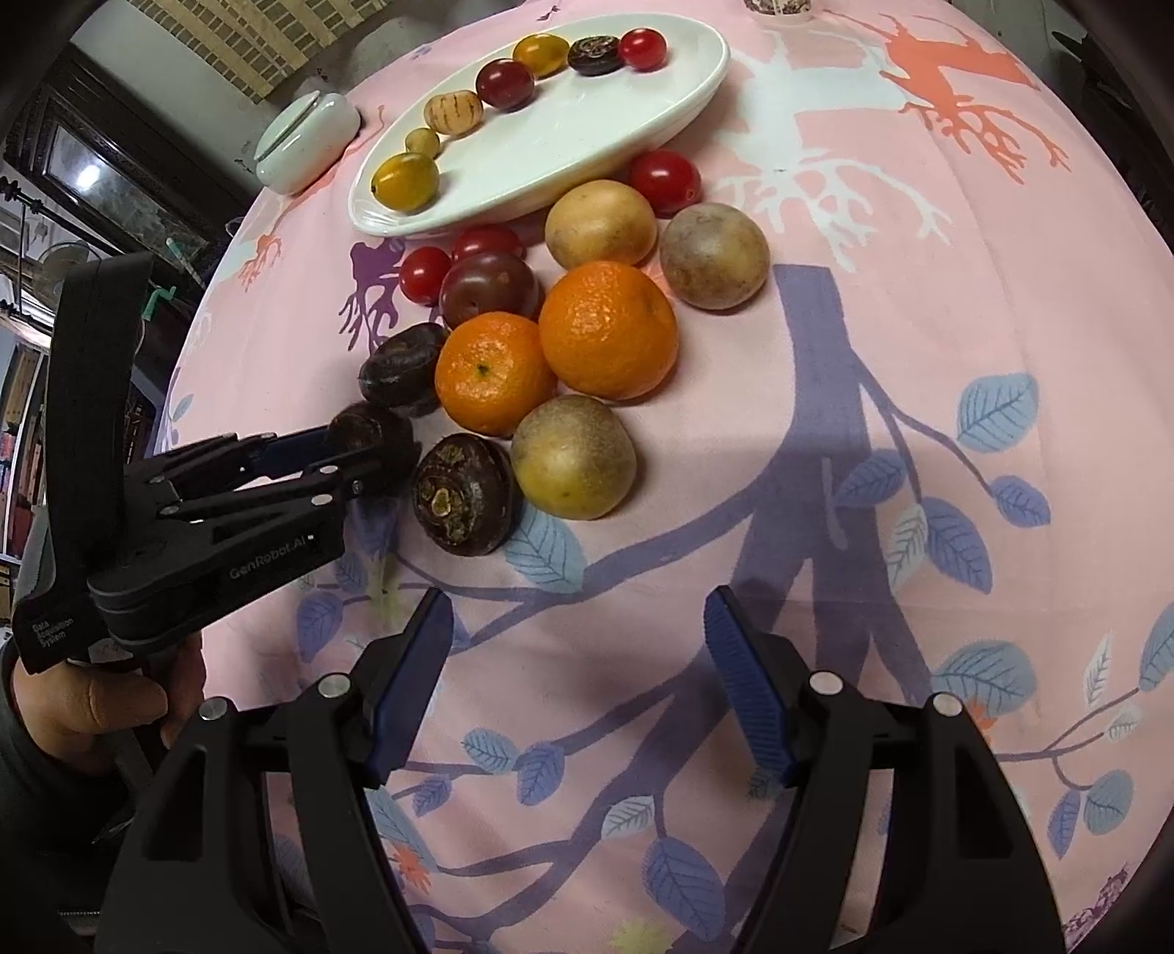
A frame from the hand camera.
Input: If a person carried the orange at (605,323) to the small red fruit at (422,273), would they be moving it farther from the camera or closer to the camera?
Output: farther
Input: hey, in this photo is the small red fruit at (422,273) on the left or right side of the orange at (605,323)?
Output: left
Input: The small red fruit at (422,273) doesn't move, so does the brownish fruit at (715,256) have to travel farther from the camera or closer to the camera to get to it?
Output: farther
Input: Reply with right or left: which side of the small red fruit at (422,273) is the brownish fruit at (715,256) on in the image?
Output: right
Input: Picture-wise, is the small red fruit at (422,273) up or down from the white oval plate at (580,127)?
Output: down
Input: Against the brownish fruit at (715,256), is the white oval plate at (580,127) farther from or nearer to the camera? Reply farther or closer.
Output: farther
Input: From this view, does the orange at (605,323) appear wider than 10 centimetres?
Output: no
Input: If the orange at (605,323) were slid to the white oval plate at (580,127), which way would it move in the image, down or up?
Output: up
